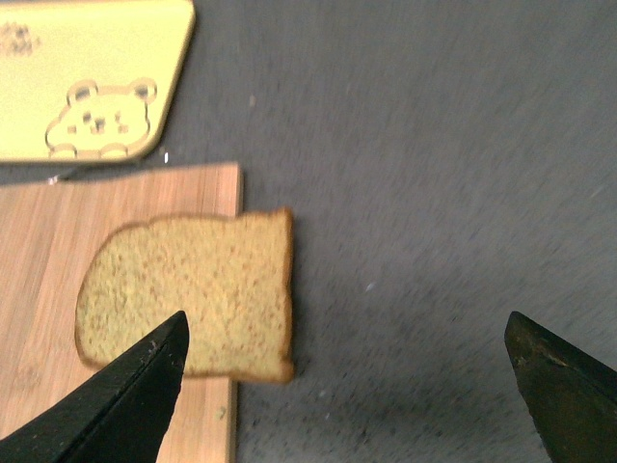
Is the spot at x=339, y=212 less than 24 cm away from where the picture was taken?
nope
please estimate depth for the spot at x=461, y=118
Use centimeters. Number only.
32.7
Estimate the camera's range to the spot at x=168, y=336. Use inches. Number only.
3.4
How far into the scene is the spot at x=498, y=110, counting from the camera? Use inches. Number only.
12.9
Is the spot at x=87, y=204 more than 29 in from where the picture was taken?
nope
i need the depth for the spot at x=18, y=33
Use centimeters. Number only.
44.4
